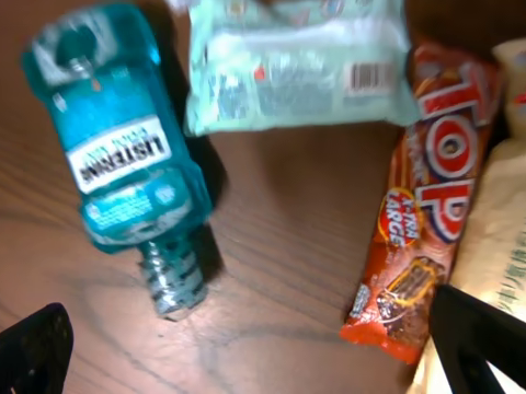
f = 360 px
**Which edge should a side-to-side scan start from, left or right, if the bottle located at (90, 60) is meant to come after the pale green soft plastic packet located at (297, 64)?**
right

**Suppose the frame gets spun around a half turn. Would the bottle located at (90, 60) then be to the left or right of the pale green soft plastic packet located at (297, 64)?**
right

